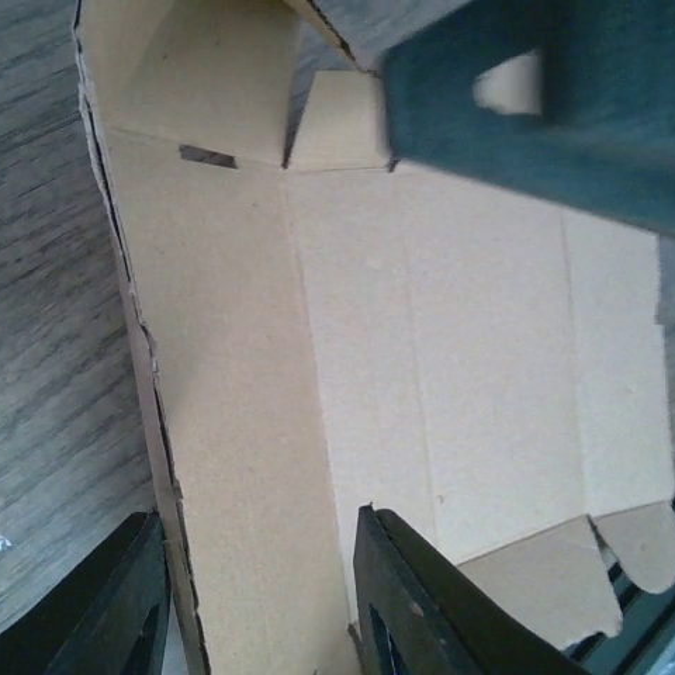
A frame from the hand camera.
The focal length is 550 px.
Question: Ignoring left-right and up-down, how far ahead of the fingers along the gripper's pointing direction is the box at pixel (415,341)? [cm] No need to be exact. Tell me briefly.
Answer: Roughly 14cm ahead of the tips.

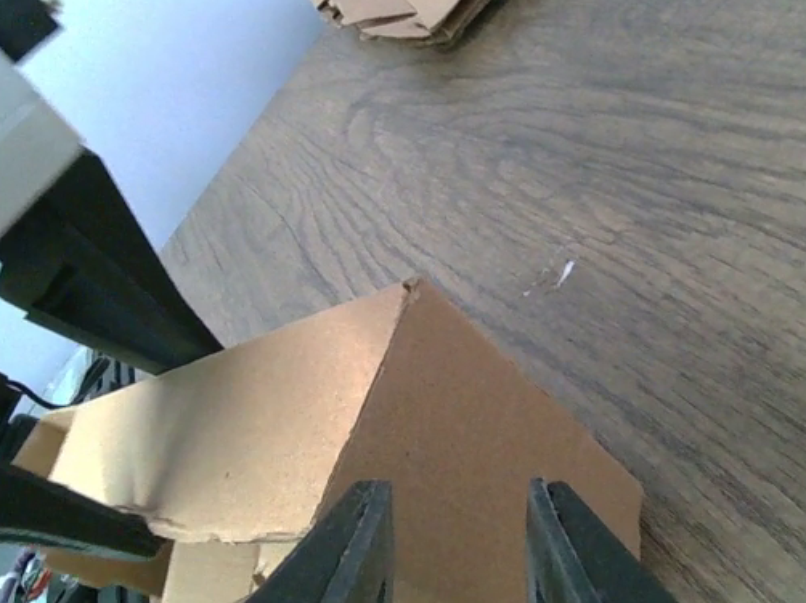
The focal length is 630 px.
Question: Ignoring left-right and up-down, how far ahead of the fingers along the gripper's pointing direction is the small brown cardboard box at pixel (232,448)? [cm] No need to be exact. Tell me briefly.
Answer: Roughly 4cm ahead of the tips.

